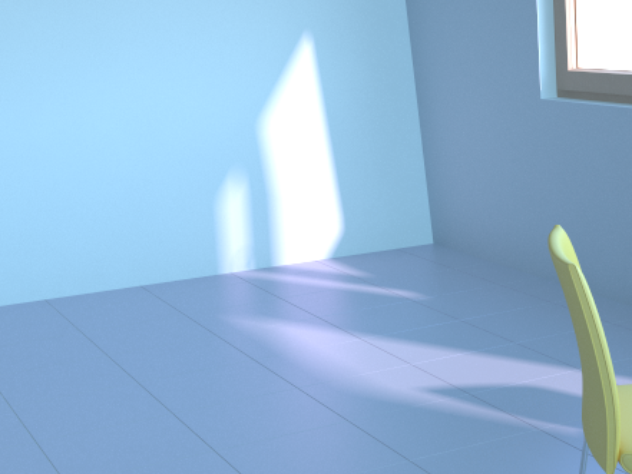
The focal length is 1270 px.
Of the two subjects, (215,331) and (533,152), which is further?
(533,152)

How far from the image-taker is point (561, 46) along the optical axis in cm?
476

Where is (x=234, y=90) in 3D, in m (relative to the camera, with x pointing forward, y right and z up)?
(5.40, -0.35, 0.62)

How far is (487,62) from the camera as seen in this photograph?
515 centimetres

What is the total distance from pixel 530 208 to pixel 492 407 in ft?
5.24

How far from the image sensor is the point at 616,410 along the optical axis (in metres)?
2.18

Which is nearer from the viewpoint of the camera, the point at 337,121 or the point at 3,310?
the point at 3,310

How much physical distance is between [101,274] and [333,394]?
70.1 inches

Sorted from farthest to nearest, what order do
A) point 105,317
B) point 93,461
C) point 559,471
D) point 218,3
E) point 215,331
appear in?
1. point 218,3
2. point 105,317
3. point 215,331
4. point 93,461
5. point 559,471

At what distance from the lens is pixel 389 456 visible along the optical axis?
3.27 meters

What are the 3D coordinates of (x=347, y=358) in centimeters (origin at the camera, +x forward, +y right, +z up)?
(412, 10, -39)

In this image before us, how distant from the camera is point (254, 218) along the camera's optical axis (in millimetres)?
5466

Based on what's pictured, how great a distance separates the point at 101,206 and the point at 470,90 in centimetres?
160

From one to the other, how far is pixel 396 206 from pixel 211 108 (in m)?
0.97

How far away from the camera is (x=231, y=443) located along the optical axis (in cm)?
344

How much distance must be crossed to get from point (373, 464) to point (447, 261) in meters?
2.28

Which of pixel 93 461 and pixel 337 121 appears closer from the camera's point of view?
pixel 93 461

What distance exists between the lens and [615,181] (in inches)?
177

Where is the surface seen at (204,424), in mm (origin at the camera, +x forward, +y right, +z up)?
(3596, -308, -517)

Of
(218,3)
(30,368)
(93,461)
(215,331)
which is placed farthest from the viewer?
(218,3)

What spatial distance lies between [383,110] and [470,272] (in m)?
0.93

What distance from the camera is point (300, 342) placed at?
4333mm

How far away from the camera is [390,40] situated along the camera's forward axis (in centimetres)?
569
